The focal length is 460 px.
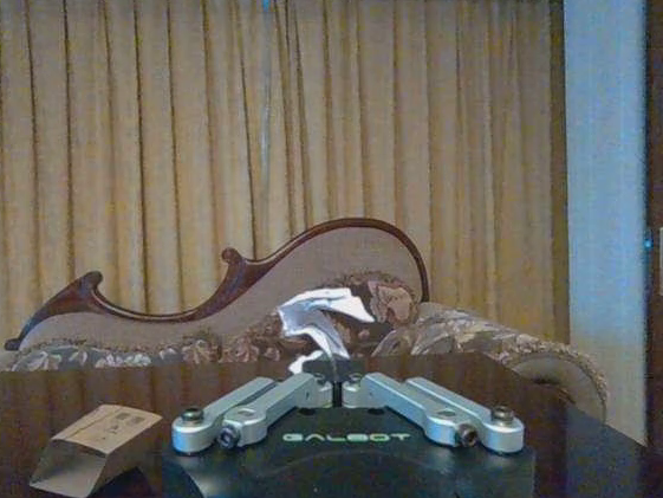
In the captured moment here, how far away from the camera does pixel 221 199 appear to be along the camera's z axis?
236.6 centimetres

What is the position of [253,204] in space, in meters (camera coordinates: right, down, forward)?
(-0.404, -0.232, 2.387)

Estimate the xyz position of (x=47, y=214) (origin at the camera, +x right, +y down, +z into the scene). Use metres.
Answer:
(-1.442, -0.175, 2.274)

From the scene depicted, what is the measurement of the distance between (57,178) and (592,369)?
2410mm

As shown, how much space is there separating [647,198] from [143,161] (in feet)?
7.193

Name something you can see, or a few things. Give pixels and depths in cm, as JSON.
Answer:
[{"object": "tan box", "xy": [95, 448], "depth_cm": 31.8}]

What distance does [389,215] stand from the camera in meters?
2.499

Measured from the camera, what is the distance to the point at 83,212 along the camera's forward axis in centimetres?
229.4

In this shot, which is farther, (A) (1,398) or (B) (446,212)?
(B) (446,212)

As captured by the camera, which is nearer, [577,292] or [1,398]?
[1,398]

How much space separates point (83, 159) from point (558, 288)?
261.3 cm

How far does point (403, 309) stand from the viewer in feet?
5.447

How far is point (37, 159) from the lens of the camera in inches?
89.08

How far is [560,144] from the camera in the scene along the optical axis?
2602 mm

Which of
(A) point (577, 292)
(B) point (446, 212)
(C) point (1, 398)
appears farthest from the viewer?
(B) point (446, 212)

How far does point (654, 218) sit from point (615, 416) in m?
0.806

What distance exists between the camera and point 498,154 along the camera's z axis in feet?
8.383

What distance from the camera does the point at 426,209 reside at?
98.57 inches
